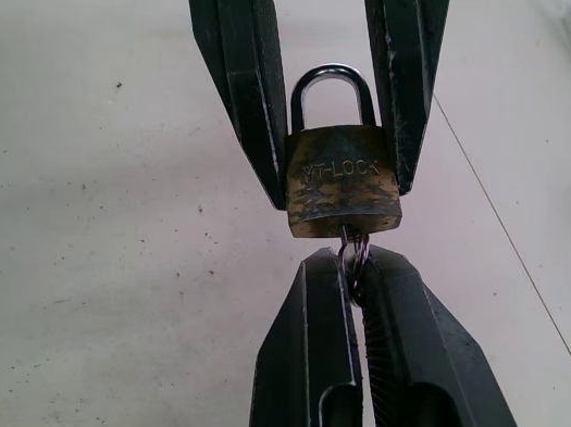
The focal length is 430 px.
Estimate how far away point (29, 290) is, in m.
0.151
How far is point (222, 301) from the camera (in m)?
0.177
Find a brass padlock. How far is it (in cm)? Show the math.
Location: (342, 181)
Opposite edges: (289, 155), (385, 145)
Span in pixels = √((385 - 289)² + (155 - 145)²) = 97 px
Physical span ≈ 2.1 cm
Depth = focal length · physical span / span in pixels = 430 · 2.1 / 97 = 9.3 cm
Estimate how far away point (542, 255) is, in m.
0.257
